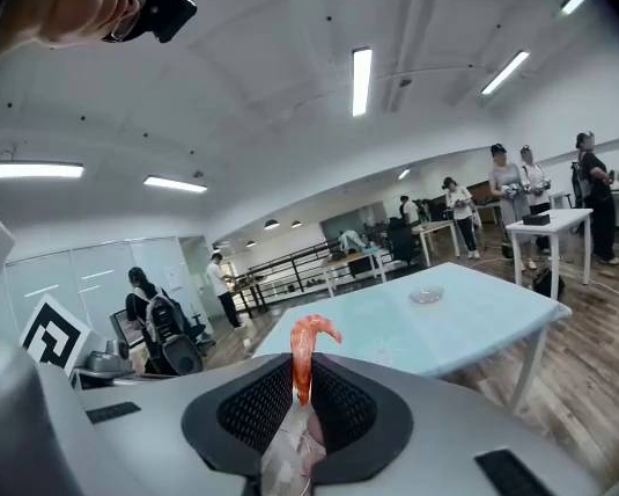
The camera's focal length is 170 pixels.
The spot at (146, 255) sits 2.56 meters from the camera.
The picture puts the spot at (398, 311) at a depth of 0.69 meters.
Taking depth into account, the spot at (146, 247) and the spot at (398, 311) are 3.97 meters apart.
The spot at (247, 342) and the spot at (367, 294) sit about 2.35 meters from each other.
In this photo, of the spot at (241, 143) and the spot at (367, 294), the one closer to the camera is the spot at (367, 294).
